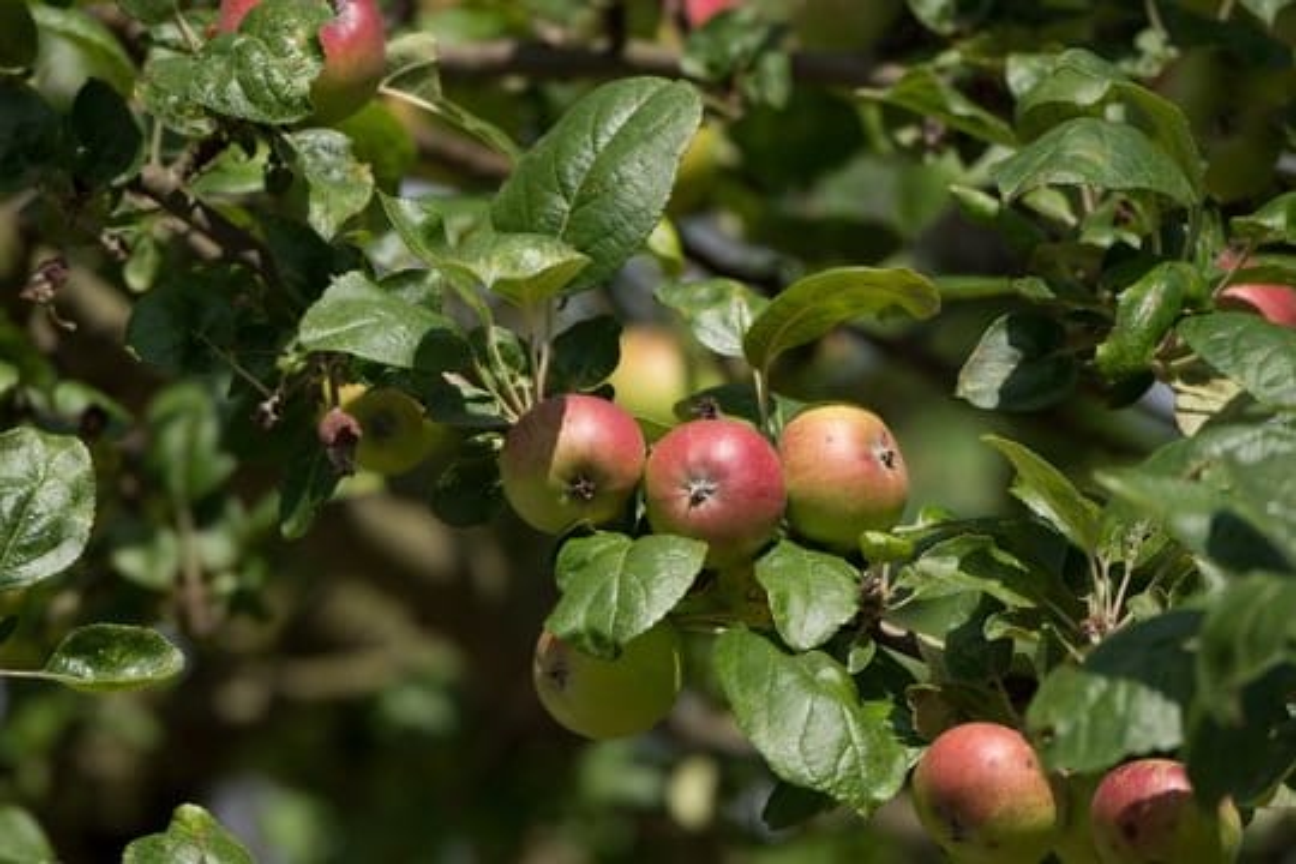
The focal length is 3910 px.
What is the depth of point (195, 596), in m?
1.807
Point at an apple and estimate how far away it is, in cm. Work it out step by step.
Location: (610, 685)
Endpoints: (536, 690), (680, 678)
Apparent size = sqrt((680 - 536)^2 + (690 - 678)^2) = 144 px
Physical size: about 5.0 cm
Depth = focal length * physical size / apparent size = 3910 * 5.0 / 144 = 135.8 cm
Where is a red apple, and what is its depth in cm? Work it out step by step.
Location: (716, 488)
Endpoints: (661, 440), (771, 536)
Apparent size = sqrt((771 - 661)^2 + (536 - 440)^2) = 146 px
Physical size: about 5.0 cm
Depth = focal length * physical size / apparent size = 3910 * 5.0 / 146 = 133.9 cm
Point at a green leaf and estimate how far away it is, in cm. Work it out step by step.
Location: (603, 171)
Endpoints: (543, 234), (685, 85)
Apparent size = sqrt((685 - 543)^2 + (234 - 85)^2) = 206 px
Physical size: about 7.3 cm
Depth = focal length * physical size / apparent size = 3910 * 7.3 / 206 = 138.6 cm
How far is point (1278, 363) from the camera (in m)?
1.311
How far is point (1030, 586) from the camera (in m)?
1.327
